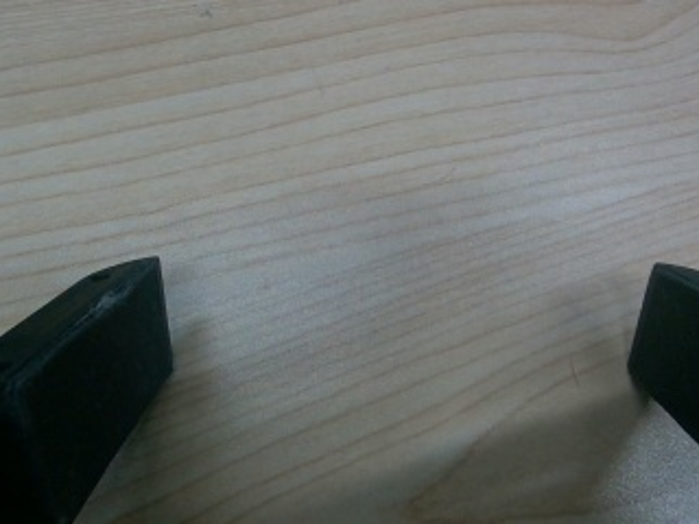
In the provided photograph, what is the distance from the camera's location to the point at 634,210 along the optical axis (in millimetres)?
114

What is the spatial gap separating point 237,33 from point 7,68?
65 millimetres

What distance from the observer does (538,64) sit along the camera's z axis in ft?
0.441

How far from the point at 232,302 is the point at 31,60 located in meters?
0.099

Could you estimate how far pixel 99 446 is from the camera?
0.068m

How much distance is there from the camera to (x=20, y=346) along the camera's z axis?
0.061 meters

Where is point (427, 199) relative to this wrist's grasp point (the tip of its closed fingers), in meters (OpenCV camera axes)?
(0.008, -0.023, 0.003)

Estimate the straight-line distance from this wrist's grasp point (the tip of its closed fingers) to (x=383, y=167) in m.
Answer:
0.032

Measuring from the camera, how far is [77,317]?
0.218 feet

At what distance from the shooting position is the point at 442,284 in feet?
0.350

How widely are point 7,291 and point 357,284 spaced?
0.078 m

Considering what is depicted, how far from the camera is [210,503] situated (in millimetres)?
89

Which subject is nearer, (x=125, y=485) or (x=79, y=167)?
(x=125, y=485)

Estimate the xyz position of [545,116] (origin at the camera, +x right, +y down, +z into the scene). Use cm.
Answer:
(5.3, -3.9, 12.7)

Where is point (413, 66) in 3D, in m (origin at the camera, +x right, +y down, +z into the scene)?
(0.018, -0.056, 0.135)

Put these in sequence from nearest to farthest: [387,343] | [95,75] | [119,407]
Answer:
[119,407]
[387,343]
[95,75]

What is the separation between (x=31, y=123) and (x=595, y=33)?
0.162 m

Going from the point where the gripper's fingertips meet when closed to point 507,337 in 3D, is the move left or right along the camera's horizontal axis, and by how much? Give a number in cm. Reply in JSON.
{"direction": "right", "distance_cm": 2.3}

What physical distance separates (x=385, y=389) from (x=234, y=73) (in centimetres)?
9.6

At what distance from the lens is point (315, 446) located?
93mm

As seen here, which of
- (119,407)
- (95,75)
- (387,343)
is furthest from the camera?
(95,75)

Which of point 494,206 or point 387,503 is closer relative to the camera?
point 387,503

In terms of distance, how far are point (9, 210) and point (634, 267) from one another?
14.9cm

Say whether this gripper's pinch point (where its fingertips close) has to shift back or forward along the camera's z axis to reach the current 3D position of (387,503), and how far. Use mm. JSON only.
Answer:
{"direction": "back", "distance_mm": 25}

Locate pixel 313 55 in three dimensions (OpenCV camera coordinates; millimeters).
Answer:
(-10, -59, 136)

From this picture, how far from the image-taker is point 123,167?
0.121m

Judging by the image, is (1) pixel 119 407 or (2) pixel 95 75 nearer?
(1) pixel 119 407
